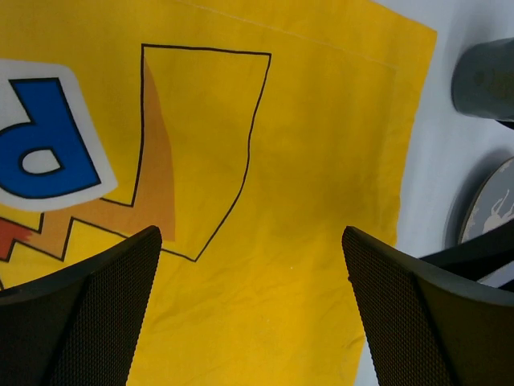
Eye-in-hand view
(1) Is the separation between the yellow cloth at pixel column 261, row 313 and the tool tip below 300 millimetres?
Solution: Yes
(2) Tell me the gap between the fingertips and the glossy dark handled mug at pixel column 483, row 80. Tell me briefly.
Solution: Approximately 334 millimetres.
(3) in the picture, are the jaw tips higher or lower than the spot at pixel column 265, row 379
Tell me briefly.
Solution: In the picture, the jaw tips appear higher than the spot at pixel column 265, row 379.
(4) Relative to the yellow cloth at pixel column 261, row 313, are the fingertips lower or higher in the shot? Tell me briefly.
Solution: In the shot, the fingertips appear higher than the yellow cloth at pixel column 261, row 313.
